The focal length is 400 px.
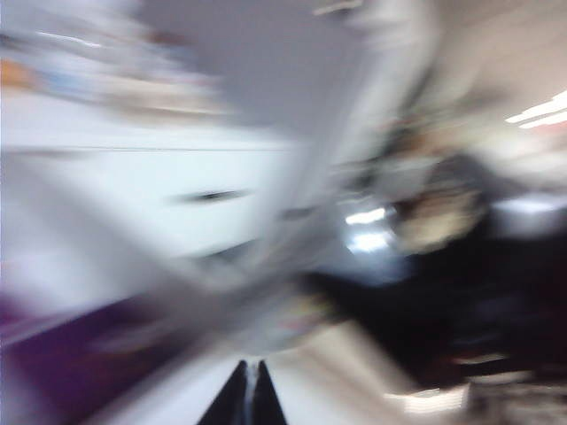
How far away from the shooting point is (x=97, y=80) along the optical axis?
1.838 feet

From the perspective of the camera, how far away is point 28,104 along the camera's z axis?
18.64 inches

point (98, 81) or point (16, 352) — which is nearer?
point (16, 352)

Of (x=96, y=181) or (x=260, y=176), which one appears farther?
(x=260, y=176)

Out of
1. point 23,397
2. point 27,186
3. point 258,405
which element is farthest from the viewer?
point 27,186

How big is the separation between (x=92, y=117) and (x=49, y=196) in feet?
0.389

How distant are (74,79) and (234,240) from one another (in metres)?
0.416

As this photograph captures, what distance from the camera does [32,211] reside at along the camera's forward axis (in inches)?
18.39

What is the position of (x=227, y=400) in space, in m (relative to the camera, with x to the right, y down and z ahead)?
(-0.013, 0.038, 0.082)

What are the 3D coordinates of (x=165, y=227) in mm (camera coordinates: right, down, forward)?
(-205, 22, 657)

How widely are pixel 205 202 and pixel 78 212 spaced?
238 millimetres

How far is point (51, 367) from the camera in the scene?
34.7cm

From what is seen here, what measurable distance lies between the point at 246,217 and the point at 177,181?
0.753 feet

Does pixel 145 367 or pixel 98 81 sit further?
pixel 98 81

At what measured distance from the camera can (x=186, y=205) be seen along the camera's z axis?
0.675 meters

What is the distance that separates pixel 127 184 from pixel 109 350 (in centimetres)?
24.6

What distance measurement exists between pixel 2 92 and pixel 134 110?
0.600ft

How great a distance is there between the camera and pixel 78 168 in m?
0.487

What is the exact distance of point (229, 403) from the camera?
0.081m

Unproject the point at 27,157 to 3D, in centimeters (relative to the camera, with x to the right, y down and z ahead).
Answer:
(-28.0, -6.0, 43.0)

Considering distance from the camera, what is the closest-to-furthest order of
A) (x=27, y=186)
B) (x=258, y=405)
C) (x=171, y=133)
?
1. (x=258, y=405)
2. (x=27, y=186)
3. (x=171, y=133)

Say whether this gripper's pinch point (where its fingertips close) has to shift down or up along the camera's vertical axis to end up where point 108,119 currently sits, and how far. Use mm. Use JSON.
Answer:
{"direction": "up", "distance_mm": 164}

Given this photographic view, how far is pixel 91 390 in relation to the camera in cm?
34.5

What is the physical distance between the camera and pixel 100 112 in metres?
0.554

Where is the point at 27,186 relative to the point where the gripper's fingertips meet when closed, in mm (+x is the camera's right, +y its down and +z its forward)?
(-283, -68, 353)

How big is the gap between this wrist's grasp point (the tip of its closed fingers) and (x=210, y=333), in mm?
390
